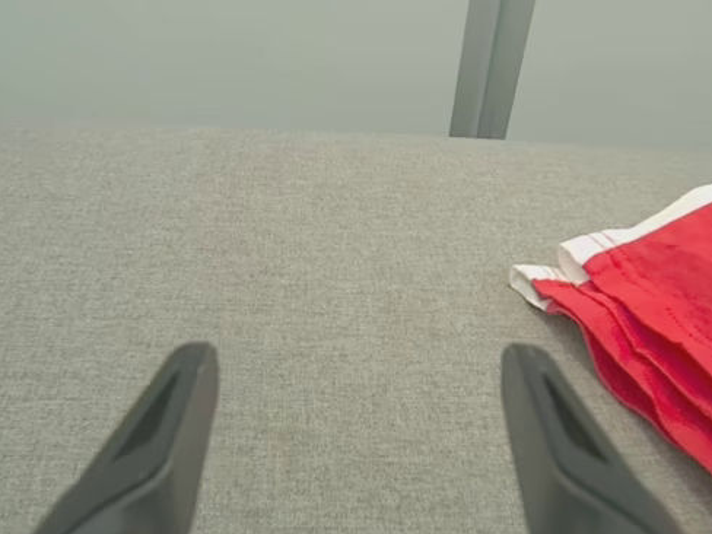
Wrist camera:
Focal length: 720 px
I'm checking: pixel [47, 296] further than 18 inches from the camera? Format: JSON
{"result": false}

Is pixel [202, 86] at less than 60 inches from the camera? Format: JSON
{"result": true}

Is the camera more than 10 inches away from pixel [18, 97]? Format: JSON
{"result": true}

